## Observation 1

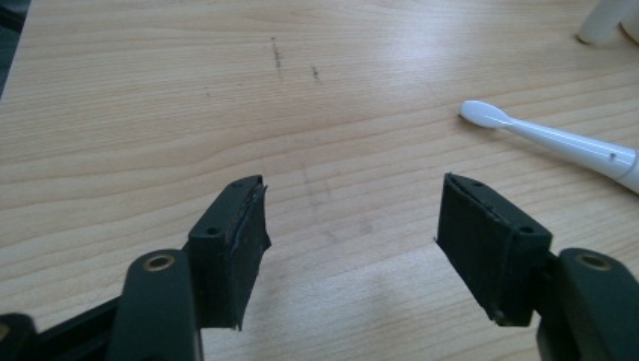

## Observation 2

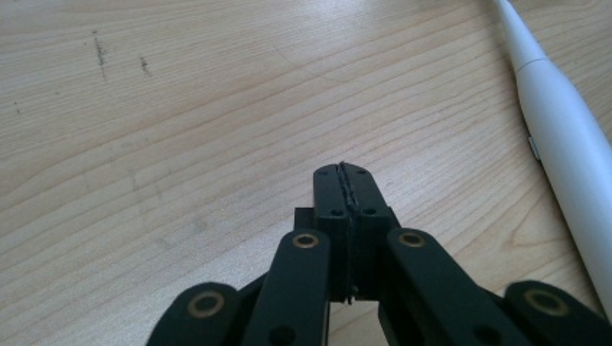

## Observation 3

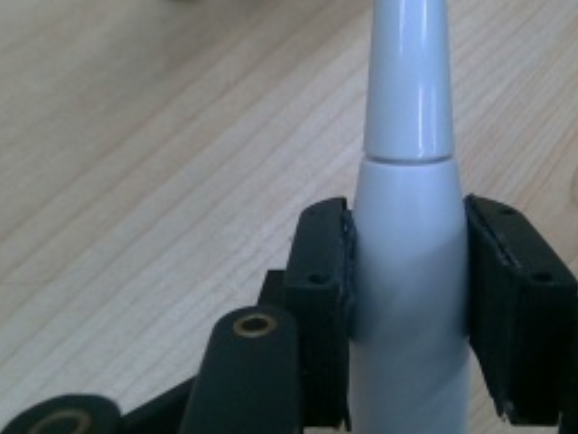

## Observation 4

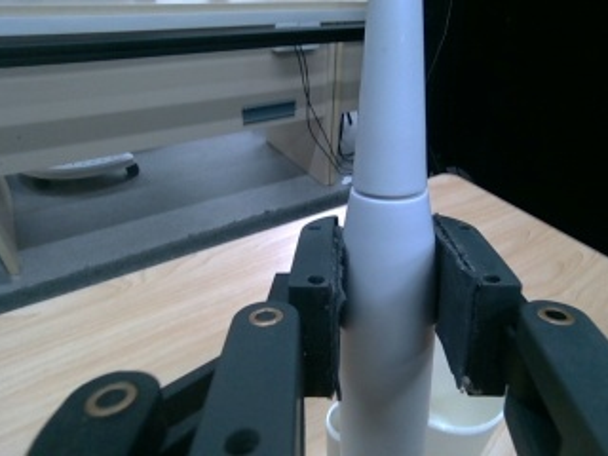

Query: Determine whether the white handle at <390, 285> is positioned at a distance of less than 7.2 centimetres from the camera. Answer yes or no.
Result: no
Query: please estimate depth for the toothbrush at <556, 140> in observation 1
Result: About 16.2 centimetres.
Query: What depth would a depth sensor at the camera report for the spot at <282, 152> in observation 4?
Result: Looks like 206.7 centimetres.
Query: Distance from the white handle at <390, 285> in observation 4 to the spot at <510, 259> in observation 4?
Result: The distance is about 45.1 centimetres.
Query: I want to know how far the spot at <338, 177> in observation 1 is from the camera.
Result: That's 16.0 centimetres.
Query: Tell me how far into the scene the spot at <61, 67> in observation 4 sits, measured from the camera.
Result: Approximately 113.9 centimetres.
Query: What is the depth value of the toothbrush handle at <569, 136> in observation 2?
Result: About 13.9 centimetres.
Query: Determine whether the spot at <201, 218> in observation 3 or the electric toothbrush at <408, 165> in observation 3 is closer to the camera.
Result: That's the electric toothbrush at <408, 165> in observation 3.
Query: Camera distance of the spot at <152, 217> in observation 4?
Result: Approximately 160.4 centimetres.
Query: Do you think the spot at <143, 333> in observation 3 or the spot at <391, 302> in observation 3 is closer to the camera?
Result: I'd say the spot at <391, 302> in observation 3.
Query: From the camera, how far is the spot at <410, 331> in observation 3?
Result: It's about 9.0 centimetres away.
